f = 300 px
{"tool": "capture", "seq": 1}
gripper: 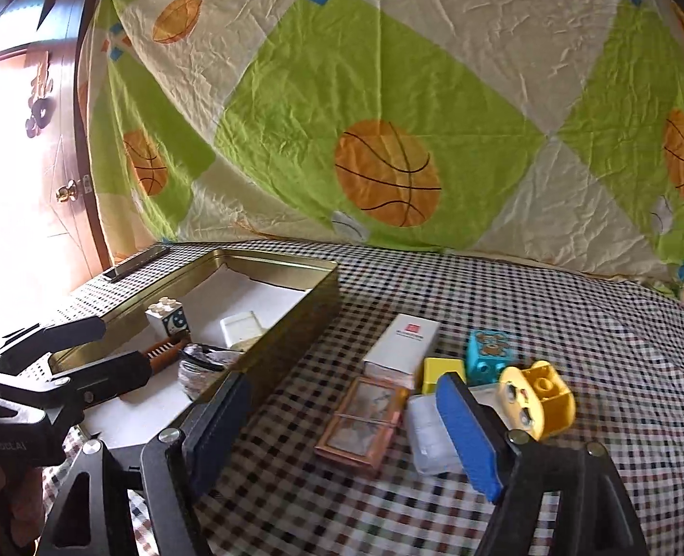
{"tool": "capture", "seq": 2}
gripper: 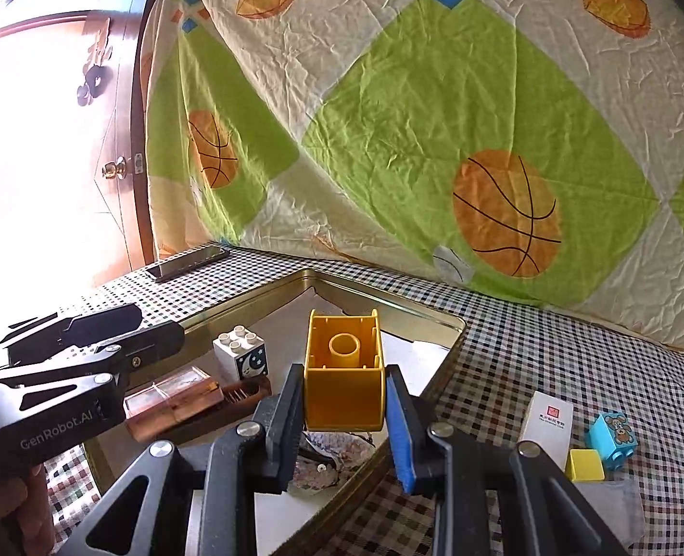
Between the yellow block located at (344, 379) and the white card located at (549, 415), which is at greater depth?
The white card.

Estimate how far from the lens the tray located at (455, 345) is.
21.0 cm.

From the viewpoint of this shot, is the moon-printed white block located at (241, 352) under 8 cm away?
No.

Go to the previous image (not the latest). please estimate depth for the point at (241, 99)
40.4 cm.

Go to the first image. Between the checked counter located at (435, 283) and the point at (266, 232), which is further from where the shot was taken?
The point at (266, 232).

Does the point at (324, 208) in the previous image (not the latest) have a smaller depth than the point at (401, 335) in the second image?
No.

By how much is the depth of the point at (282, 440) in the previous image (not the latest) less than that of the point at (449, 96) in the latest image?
12.2 cm.

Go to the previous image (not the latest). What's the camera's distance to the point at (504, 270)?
40.1 cm.

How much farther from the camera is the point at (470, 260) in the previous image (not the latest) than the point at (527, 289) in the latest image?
8.5 cm.

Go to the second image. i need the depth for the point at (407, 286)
41.8 cm.

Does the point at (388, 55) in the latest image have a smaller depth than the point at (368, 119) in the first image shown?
Yes.

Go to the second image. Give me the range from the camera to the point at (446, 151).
33.4 cm.

